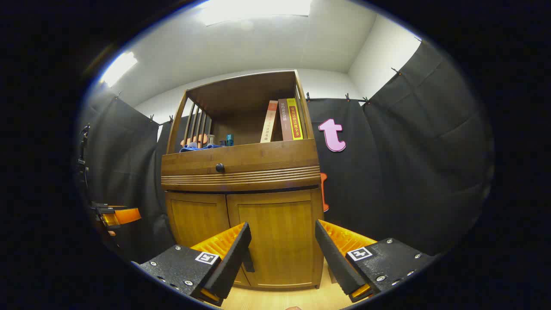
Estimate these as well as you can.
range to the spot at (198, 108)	0.740 m
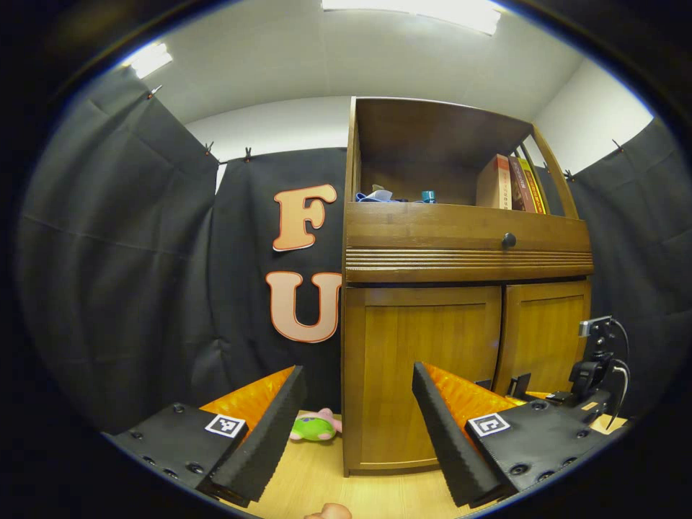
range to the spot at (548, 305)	0.316 m
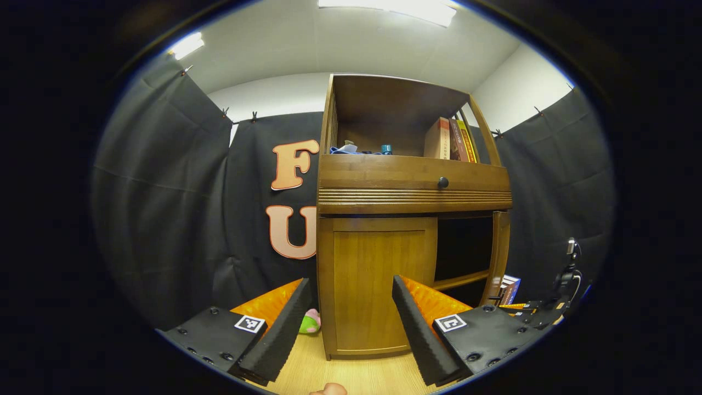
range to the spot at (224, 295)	0.585 m
